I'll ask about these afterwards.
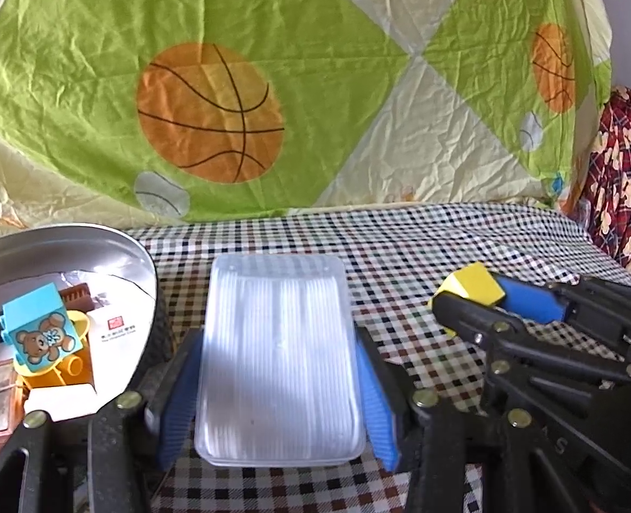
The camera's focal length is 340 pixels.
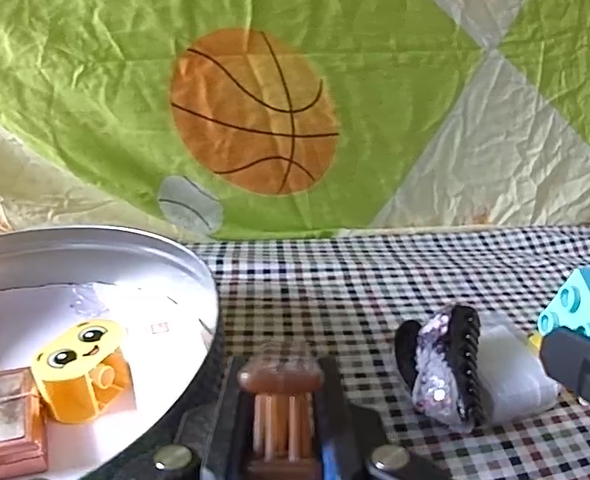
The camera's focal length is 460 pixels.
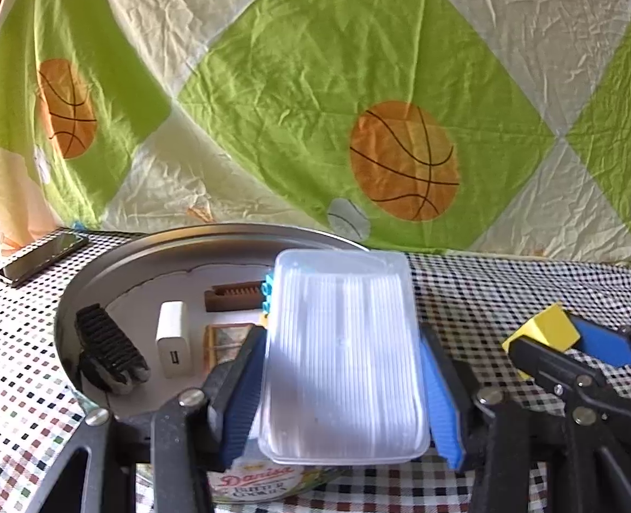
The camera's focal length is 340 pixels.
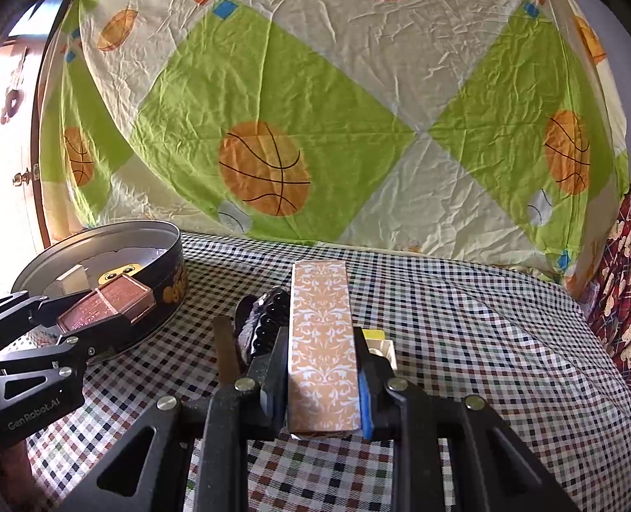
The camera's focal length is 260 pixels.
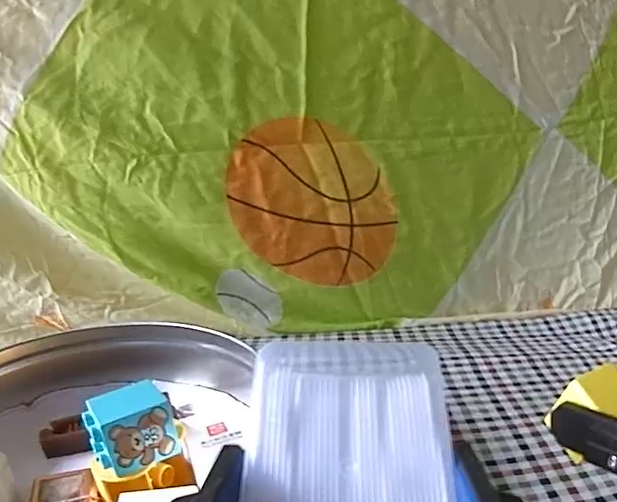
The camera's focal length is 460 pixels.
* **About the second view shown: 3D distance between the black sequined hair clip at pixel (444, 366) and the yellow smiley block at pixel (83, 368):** 18.8 centimetres
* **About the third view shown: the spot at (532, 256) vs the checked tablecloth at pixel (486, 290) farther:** the spot at (532, 256)
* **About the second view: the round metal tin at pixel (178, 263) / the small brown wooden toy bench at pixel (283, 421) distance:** 21.0 centimetres
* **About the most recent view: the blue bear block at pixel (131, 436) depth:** 19.5 centimetres
